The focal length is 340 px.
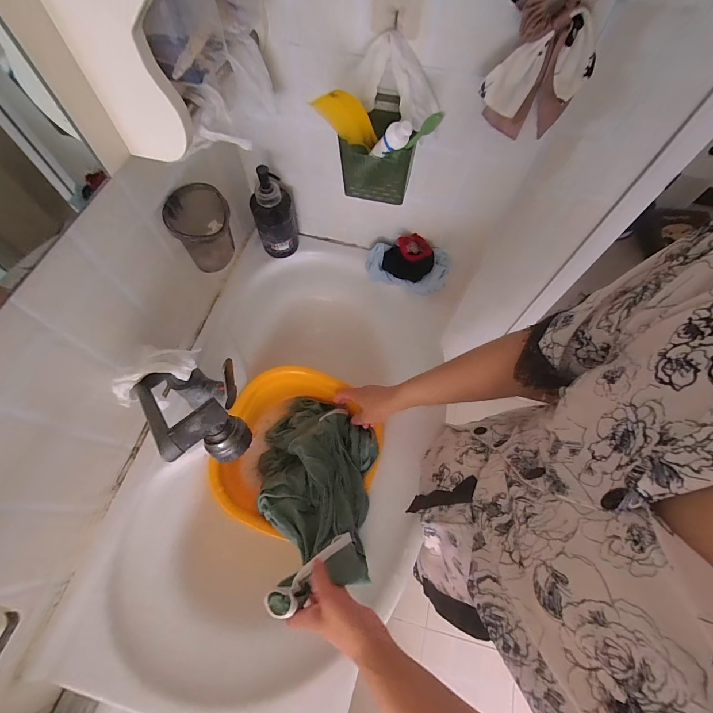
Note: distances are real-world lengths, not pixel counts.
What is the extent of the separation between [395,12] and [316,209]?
33.2 cm

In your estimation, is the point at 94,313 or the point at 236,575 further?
the point at 236,575

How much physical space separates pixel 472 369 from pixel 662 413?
24.9cm

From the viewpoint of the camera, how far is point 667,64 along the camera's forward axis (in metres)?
0.589

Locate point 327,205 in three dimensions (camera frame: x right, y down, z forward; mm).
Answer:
(-59, -307, 692)

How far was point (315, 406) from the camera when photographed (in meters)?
0.685

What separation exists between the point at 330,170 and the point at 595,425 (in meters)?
0.580

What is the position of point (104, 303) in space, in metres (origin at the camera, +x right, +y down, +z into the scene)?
(-0.324, -0.068, 0.437)

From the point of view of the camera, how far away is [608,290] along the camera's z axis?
295 mm

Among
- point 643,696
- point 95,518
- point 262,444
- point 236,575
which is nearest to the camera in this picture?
point 643,696

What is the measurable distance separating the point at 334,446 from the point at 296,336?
30.1 centimetres

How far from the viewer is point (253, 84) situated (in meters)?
0.448

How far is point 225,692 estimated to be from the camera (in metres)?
0.458

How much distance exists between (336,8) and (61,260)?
47.3 cm

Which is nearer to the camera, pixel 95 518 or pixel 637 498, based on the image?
pixel 637 498

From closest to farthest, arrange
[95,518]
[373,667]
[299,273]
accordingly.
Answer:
1. [373,667]
2. [95,518]
3. [299,273]

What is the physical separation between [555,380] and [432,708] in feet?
1.132

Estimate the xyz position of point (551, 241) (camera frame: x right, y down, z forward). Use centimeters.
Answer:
(47.2, -27.8, 82.4)

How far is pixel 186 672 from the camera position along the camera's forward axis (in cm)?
46.4

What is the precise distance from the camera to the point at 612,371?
0.824 ft

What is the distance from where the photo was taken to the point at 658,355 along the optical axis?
0.691 ft

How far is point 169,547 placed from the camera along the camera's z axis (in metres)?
0.542

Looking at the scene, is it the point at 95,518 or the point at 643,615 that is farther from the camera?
the point at 95,518
